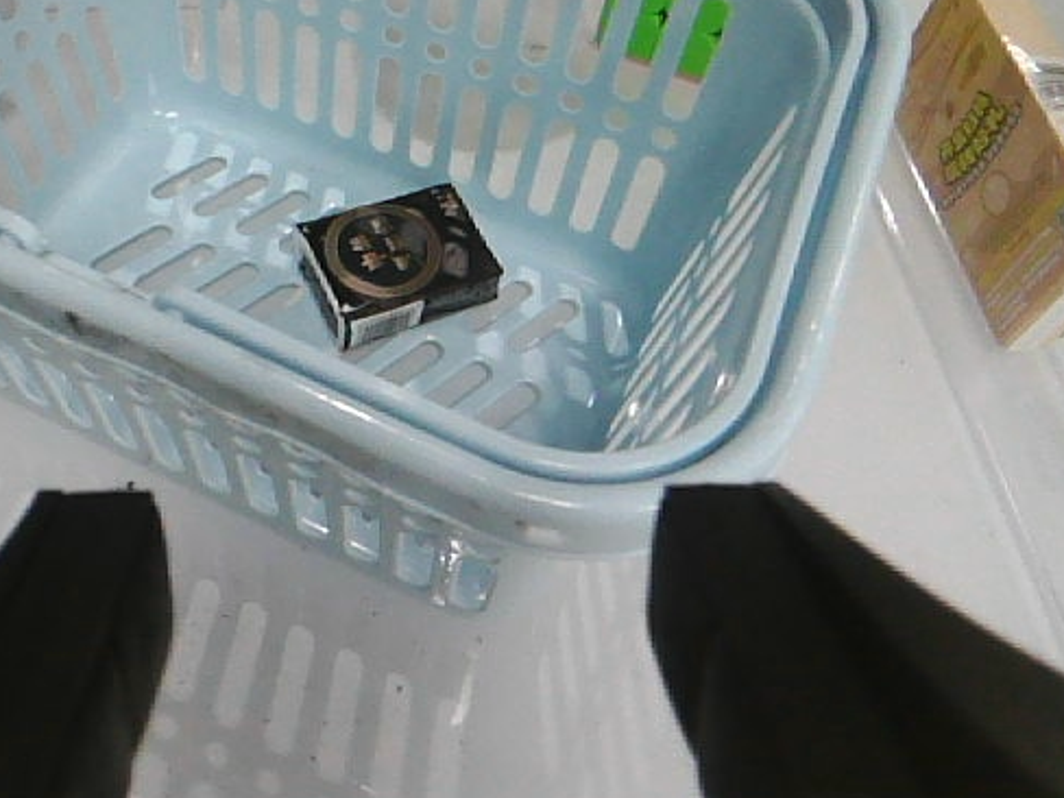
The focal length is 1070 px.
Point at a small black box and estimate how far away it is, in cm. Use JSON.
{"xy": [397, 269], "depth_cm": 43.7}
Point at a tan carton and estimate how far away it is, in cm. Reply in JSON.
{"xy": [1004, 149], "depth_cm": 45.3}
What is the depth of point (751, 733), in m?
0.086
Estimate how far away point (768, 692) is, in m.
0.084
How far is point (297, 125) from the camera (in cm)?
48.9
